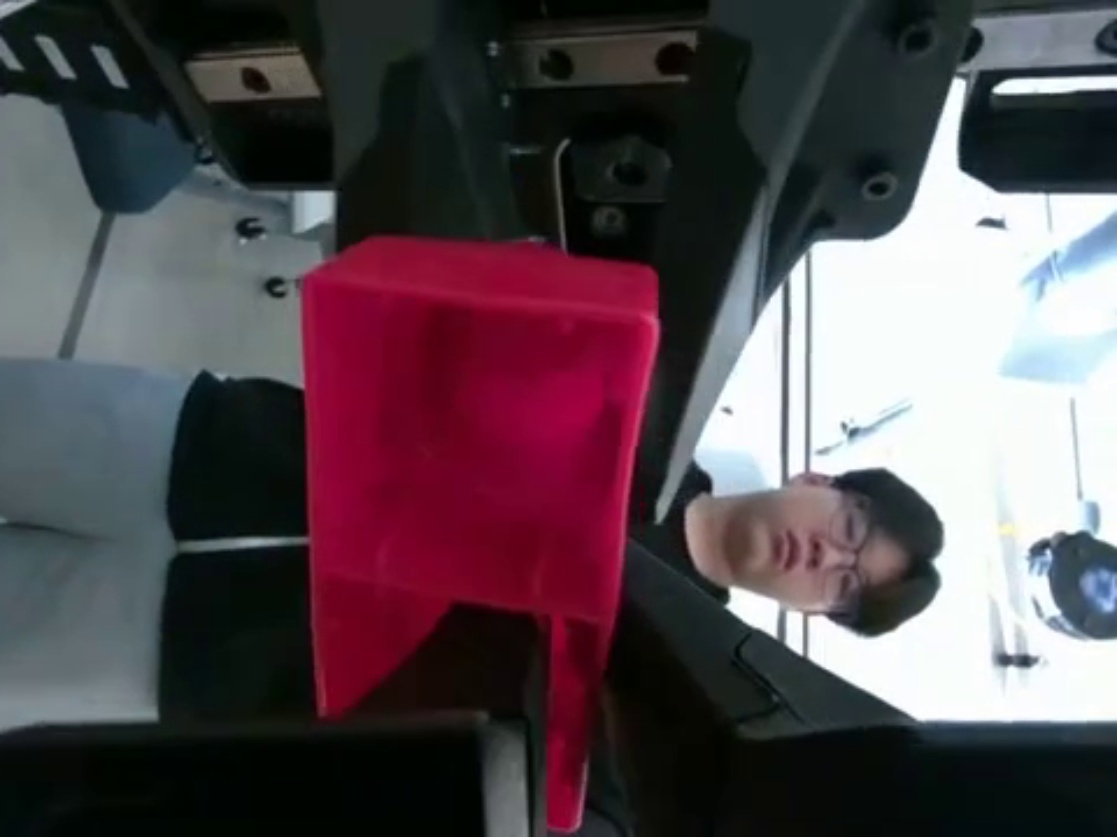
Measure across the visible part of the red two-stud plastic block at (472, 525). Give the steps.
Physical size ≈ 3.2 cm
Endpoints: (311, 502), (622, 548)
Size in the image = sqrt((622 - 311)^2 + (548 - 502)^2) = 314 px
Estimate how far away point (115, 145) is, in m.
1.17
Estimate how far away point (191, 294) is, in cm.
290.0
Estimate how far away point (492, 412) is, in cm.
7.2
